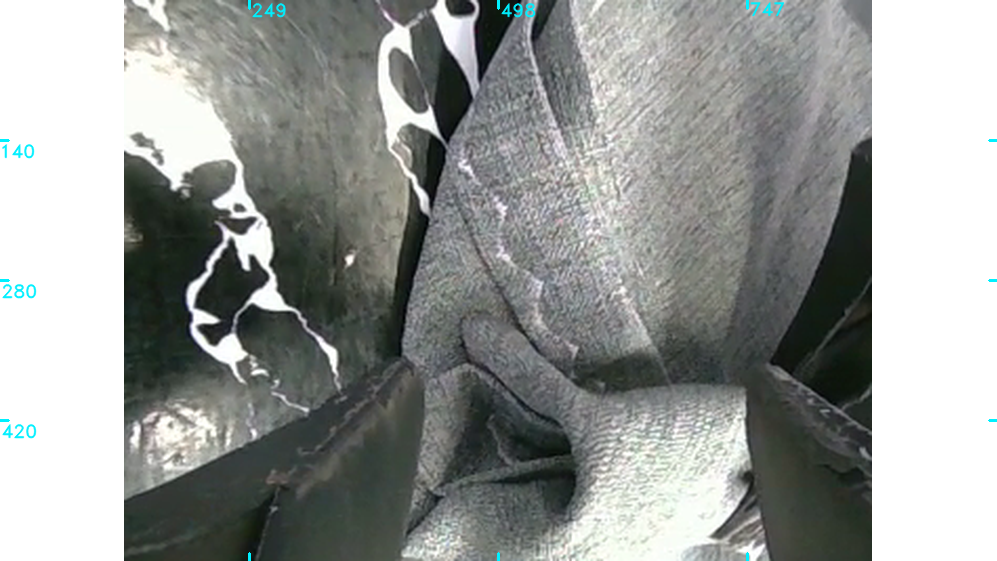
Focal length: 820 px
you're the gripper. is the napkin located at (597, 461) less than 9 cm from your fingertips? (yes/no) yes
